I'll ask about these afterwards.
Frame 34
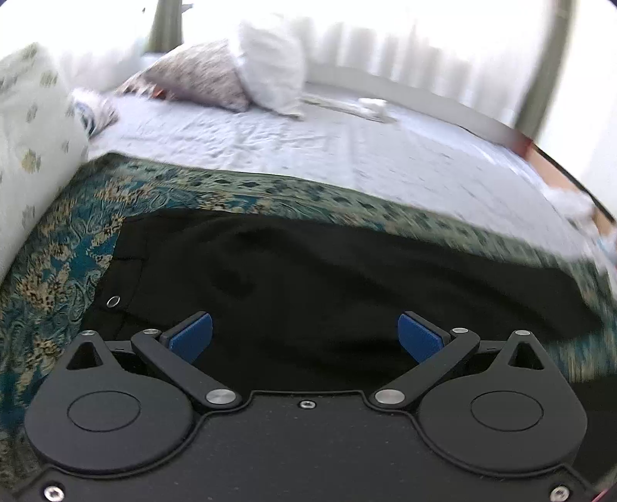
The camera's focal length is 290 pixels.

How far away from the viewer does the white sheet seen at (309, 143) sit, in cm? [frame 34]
Depth: 75.1 cm.
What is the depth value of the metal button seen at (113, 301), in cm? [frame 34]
About 27.5 cm.
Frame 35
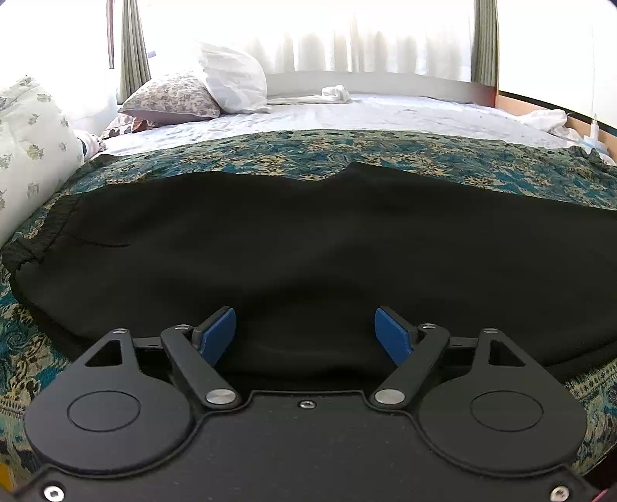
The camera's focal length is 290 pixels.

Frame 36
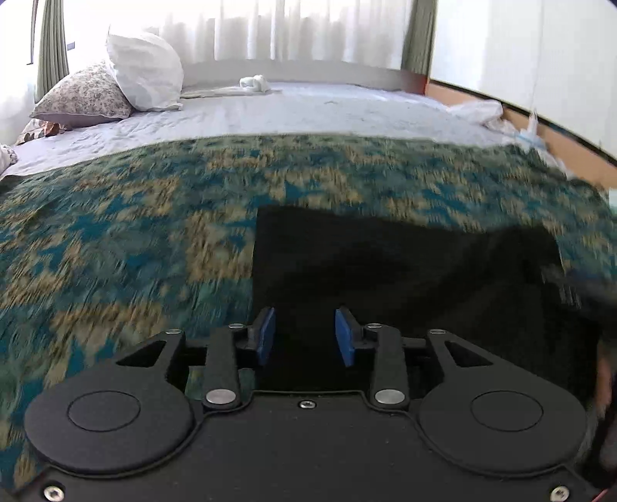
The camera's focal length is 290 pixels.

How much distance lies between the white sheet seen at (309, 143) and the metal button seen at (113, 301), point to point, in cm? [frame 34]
I get 62.7 cm.
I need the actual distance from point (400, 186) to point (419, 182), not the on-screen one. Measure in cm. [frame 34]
Looks like 8.8 cm.
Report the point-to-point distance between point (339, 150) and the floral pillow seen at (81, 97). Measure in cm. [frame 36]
Approximately 92.9 cm.
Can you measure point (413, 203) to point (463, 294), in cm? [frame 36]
Around 18.3 cm.
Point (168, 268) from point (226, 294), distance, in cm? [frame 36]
That's roughly 6.3 cm.
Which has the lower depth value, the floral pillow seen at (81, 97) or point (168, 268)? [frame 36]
Closer: point (168, 268)
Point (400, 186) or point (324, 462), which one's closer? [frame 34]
Point (324, 462).
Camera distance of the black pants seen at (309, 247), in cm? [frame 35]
Roughly 20.5 cm from the viewpoint.
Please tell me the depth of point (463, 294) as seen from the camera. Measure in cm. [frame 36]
19.7 cm or so.
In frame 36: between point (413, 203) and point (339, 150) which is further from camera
Point (339, 150) lies farther out.
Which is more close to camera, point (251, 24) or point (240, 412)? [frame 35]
Should be point (240, 412).
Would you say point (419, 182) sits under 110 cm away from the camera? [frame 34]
yes
